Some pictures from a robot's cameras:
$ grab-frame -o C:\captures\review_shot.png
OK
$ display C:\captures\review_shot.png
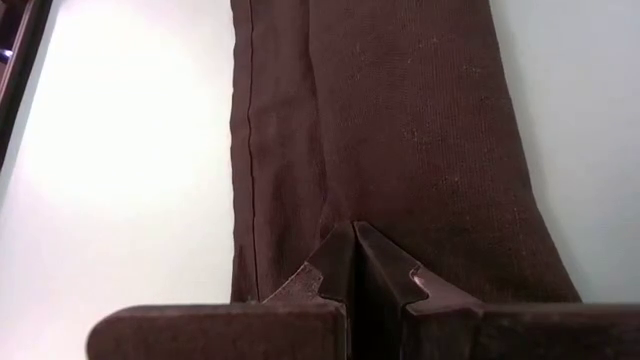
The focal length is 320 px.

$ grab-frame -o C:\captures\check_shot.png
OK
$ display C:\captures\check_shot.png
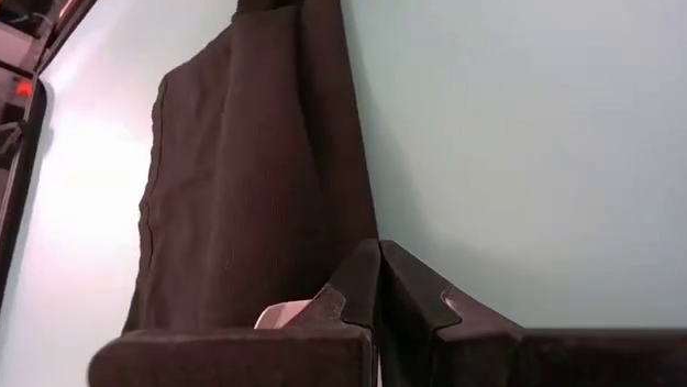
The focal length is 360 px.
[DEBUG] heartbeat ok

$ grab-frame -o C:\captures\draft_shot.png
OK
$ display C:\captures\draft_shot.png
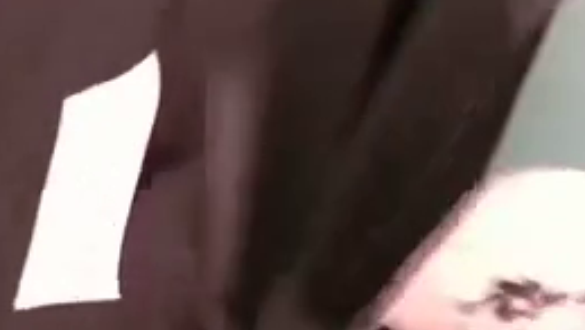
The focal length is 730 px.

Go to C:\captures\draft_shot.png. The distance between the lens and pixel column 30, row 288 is 5.4 in.
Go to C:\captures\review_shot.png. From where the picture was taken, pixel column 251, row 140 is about 5.8 in away.
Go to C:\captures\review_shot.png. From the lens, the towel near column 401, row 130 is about 4.3 in away.
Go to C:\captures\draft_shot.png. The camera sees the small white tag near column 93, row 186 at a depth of 5.7 in.
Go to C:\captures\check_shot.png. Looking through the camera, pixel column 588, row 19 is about 4.6 in away.
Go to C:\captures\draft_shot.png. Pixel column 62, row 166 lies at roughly 5.8 in from the camera.
